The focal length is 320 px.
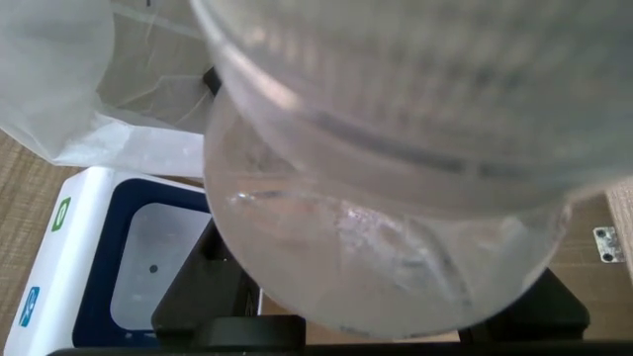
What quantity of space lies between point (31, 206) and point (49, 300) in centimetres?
7.1

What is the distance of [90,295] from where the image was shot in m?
0.172

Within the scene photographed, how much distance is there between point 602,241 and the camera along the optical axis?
29.3 cm

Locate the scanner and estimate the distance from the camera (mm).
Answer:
(88, 237), 179 mm

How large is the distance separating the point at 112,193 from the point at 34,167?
0.060 m

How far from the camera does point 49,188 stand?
205 mm

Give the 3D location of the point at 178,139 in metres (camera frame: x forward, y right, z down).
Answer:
(0.178, -0.076, -0.021)

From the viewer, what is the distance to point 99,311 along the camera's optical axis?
6.86 inches

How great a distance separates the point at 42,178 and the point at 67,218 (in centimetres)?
4.4

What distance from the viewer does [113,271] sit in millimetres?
185

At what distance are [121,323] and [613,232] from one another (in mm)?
395

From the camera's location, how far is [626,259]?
276 mm

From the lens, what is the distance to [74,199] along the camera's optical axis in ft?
0.618

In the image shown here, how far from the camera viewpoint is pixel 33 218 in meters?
0.197

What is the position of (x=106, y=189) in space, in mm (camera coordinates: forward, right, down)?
(189, -124, 7)
